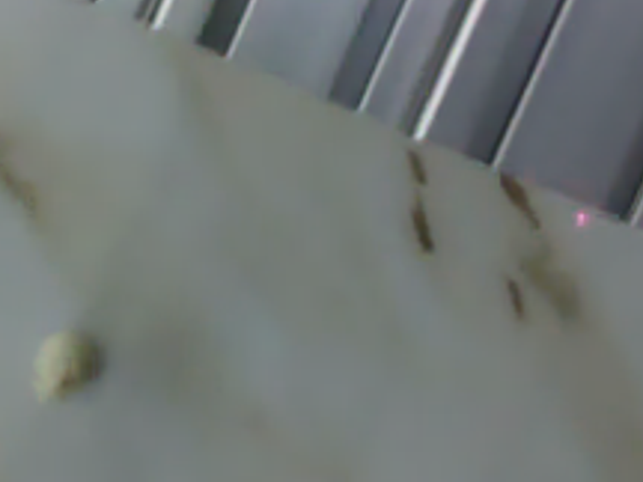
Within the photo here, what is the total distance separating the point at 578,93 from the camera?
1.279ft

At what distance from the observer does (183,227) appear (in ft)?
1.24

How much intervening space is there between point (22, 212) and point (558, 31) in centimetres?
15.9

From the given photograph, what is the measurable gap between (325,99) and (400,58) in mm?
24

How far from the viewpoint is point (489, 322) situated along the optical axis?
0.39m

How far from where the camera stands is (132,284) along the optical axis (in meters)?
0.38

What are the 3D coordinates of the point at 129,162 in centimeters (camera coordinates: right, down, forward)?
(-5.4, -2.2, 37.7)

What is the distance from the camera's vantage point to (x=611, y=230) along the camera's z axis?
391mm

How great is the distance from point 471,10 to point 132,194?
0.356 feet

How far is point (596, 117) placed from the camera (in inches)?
15.39

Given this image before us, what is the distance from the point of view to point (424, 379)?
388 millimetres

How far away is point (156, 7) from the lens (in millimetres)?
377

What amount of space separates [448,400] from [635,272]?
2.45 inches

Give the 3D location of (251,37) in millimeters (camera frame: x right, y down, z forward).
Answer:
(-19, -58, 380)

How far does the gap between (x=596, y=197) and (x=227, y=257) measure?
0.10 m

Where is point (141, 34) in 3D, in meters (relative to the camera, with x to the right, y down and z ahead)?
(-0.050, -0.058, 0.375)

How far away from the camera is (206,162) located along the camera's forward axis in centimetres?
37.9

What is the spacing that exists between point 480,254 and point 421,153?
3.3cm
